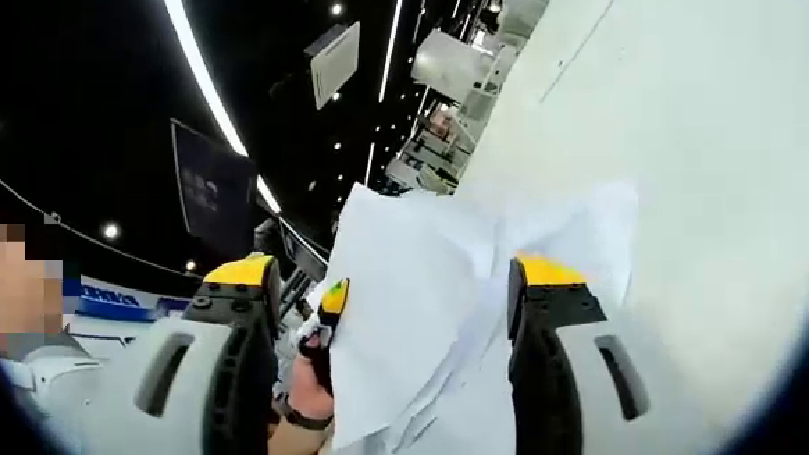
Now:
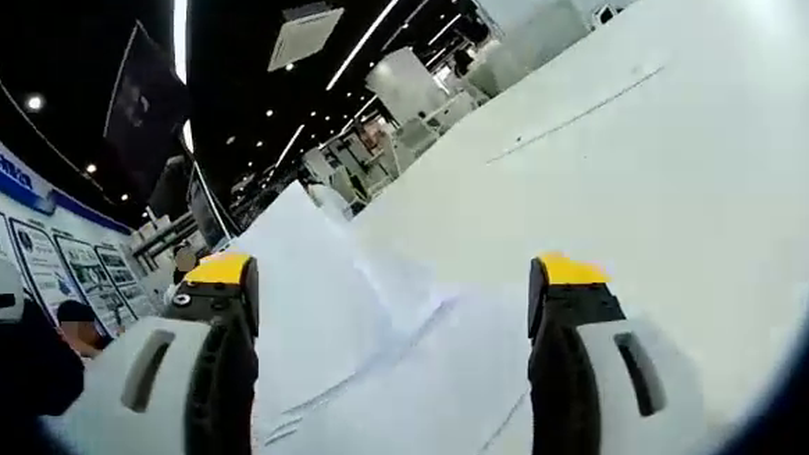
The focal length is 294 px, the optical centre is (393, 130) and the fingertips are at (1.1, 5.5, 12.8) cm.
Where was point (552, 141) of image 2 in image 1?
[585, 56]
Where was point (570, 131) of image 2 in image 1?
[597, 39]
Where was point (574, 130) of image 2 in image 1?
[600, 35]
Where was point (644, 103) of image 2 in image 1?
out of view
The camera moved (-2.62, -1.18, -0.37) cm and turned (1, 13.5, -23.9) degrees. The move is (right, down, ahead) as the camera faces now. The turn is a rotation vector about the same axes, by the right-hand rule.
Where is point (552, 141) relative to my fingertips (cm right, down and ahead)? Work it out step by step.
In image 1: (585, 56)
Lens distortion: too large to triangulate
Estimated depth ~ 30.1 cm
Right of the camera ~ 18.3 cm
Down from the camera ~ 1.2 cm
From the fingertips = (right, down, depth) - fingertips = (18.3, 1.2, 30.1) - (1.1, 5.5, 12.8) = (17.2, -4.3, 17.3) cm
Between the fingers? no
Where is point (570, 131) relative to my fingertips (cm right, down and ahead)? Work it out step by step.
In image 1: (597, 39)
Lens distortion: too large to triangulate
Estimated depth ~ 28.3 cm
Right of the camera ~ 19.7 cm
Down from the camera ~ 0.1 cm
From the fingertips = (right, down, depth) - fingertips = (19.7, 0.1, 28.3) - (1.1, 5.5, 12.8) = (18.6, -5.4, 15.5) cm
Between the fingers? no
